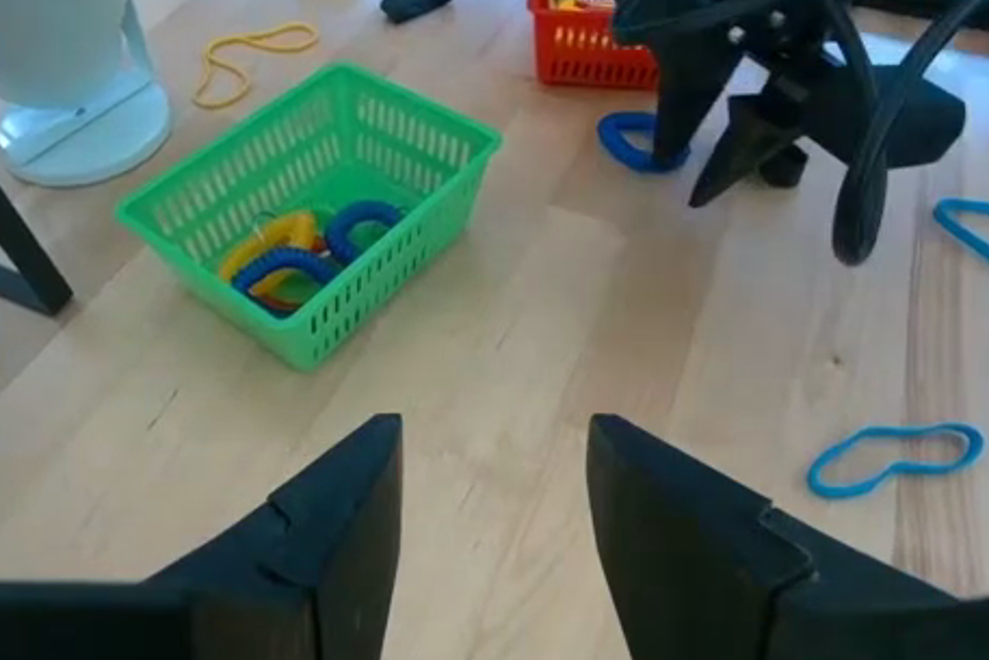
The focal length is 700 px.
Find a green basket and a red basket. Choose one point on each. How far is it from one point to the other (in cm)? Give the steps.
Green basket: pixel (351, 141), depth ≈ 40.3 cm
Red basket: pixel (583, 59), depth ≈ 44.3 cm
Difference in the image plane ≈ 15.6 cm
Depth difference = 44.3 − 40.3 = 4.0 cm
Total distance = √(difference in the image plane² + depth difference²) = √(15.6² + 4.0²) = 16.1 cm
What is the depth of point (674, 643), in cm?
7.6
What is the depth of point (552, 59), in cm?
44.8
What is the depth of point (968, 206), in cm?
38.8
